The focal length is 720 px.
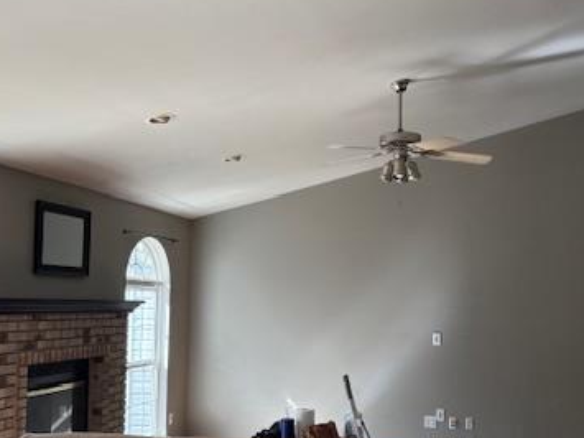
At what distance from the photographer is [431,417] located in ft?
22.9

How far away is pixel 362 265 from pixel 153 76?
385 centimetres

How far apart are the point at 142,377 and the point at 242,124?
3272 millimetres

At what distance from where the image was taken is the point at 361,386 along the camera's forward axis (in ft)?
23.9

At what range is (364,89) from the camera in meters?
5.01

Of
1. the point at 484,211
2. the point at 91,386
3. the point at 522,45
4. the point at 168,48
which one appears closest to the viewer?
the point at 168,48

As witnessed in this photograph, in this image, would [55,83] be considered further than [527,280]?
No

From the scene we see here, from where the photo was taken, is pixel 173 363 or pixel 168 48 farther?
pixel 173 363

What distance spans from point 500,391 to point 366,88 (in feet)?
11.4

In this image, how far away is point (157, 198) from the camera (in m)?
6.98

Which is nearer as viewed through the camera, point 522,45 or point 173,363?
point 522,45

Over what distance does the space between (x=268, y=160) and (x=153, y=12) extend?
10.2ft

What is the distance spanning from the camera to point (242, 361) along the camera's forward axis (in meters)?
7.79

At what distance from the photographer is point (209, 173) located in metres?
6.48

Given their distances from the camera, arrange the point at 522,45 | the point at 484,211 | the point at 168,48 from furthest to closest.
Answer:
the point at 484,211 → the point at 522,45 → the point at 168,48

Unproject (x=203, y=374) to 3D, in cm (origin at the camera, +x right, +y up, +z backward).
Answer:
(-97, -171, -793)

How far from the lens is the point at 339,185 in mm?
7614

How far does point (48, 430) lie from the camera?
558 cm

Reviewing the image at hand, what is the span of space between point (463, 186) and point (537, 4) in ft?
10.5

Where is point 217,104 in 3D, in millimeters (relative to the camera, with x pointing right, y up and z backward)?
(-467, 729, -4752)

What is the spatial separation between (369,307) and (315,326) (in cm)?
63

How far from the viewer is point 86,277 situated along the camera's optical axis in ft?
20.0

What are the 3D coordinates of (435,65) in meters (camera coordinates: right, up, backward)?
(0.96, 1.02, -4.82)
